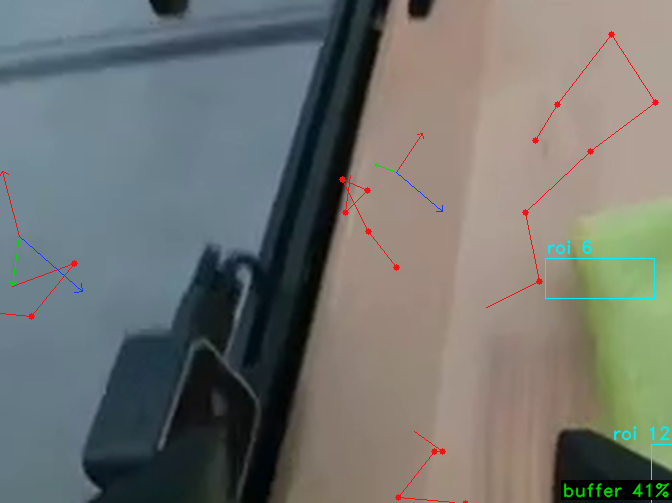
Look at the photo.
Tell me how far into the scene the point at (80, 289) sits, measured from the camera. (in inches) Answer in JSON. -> {"estimate_in": 60.2}
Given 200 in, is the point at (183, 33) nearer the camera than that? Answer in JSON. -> {"estimate": true}
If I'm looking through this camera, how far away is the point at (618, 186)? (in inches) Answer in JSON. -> {"estimate_in": 13.0}
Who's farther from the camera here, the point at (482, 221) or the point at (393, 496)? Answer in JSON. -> {"estimate": "point at (482, 221)"}
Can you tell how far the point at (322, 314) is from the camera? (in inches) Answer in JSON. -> {"estimate_in": 13.1}
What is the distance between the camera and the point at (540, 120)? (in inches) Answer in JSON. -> {"estimate_in": 14.3}
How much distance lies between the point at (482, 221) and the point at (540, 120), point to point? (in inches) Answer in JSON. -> {"estimate_in": 2.2}
